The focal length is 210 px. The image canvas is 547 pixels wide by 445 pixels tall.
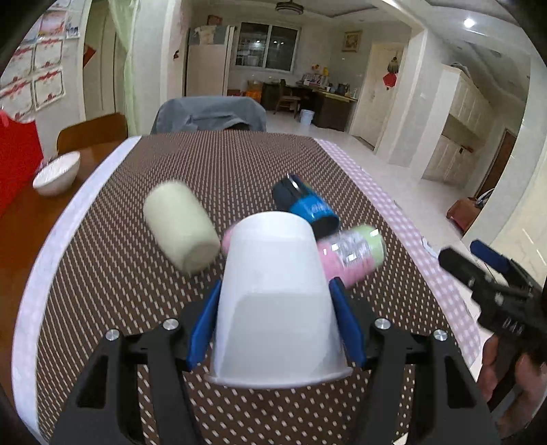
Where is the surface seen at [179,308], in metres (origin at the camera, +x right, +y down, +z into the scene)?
(-0.109, 0.090, 0.212)

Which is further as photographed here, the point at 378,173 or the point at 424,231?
the point at 378,173

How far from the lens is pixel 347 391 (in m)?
0.17

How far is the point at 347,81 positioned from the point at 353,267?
180.35 inches

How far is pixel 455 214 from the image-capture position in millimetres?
1894

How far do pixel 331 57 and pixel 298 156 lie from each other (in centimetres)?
504.0

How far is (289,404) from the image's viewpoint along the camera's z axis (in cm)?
15.3

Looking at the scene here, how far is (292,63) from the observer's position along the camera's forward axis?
3696 millimetres

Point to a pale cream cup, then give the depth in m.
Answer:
(181,226), 0.216 m

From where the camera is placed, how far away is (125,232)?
0.27m

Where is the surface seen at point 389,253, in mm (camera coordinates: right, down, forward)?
(199, 42, 327)

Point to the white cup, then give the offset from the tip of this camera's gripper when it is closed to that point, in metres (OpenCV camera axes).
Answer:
(277,301), offset (0.001, -0.005, -0.047)

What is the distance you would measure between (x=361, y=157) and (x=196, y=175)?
289.7 cm

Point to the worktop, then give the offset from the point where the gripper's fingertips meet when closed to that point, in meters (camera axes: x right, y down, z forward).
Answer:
(219, 161), offset (-0.133, -0.197, 0.342)

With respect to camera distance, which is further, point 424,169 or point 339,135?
point 339,135

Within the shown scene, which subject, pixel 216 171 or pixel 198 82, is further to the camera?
pixel 198 82

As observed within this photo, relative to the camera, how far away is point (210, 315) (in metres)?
0.09

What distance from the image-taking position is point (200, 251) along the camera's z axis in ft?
0.74

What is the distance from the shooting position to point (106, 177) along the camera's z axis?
1.225 feet

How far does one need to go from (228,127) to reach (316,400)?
3.025 ft
